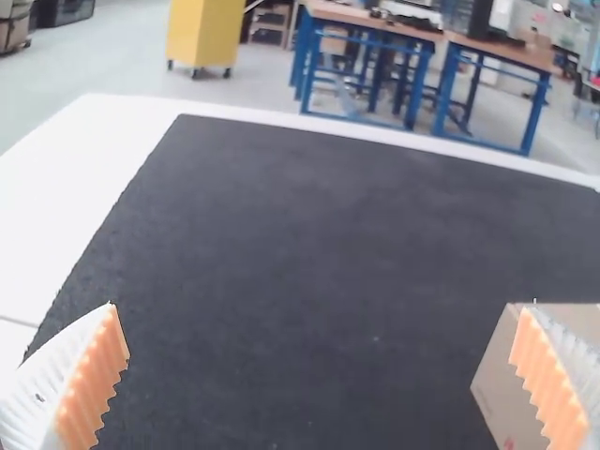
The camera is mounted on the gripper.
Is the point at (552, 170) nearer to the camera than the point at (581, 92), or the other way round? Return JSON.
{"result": "point at (552, 170)"}
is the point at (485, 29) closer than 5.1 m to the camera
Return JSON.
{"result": true}
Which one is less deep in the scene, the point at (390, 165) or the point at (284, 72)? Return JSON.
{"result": "point at (390, 165)"}
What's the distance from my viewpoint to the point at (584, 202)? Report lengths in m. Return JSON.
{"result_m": 0.94}
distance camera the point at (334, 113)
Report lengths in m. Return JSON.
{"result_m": 4.00}
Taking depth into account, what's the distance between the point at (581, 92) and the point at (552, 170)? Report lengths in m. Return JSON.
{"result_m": 5.80}
